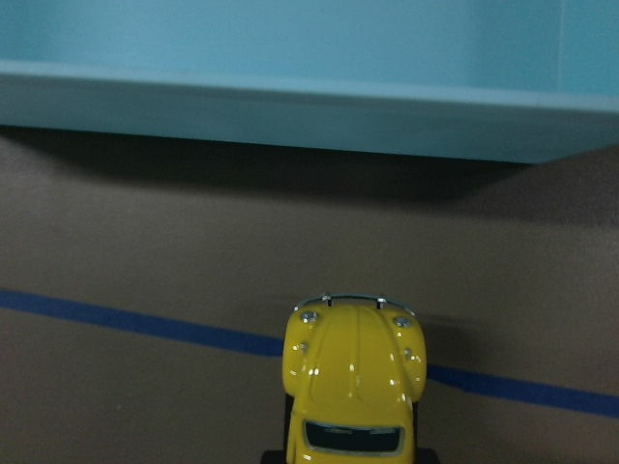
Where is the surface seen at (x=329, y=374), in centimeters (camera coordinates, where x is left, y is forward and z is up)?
(-0.6, 13.4, -4.3)

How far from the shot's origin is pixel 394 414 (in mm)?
130

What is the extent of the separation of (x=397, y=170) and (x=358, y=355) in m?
0.107

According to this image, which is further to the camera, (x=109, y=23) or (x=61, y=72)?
(x=109, y=23)

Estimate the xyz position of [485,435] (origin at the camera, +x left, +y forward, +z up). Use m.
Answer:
(-0.082, 0.207, -0.096)

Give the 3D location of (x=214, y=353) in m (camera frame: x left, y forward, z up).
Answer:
(0.047, 0.219, -0.060)

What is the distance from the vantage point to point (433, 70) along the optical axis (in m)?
0.221

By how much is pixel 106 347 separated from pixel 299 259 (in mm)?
106

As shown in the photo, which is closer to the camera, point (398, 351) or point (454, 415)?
point (398, 351)

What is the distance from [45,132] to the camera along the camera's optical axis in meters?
0.230

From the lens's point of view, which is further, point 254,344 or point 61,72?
point 254,344

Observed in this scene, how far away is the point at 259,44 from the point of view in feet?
0.747

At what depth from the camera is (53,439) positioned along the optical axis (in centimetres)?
22.3

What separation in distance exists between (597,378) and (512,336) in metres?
0.042

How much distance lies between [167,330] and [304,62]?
15.0 cm

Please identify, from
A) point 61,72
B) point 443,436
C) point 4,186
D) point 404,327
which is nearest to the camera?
point 61,72

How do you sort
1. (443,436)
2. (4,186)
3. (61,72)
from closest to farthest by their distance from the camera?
1. (61,72)
2. (443,436)
3. (4,186)

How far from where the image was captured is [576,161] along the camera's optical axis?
0.691ft

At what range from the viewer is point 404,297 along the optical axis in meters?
0.212

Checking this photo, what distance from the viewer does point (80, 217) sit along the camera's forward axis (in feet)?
0.742

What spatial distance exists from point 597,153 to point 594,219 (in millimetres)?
32

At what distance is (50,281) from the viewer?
8.89 inches

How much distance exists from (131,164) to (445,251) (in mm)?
161
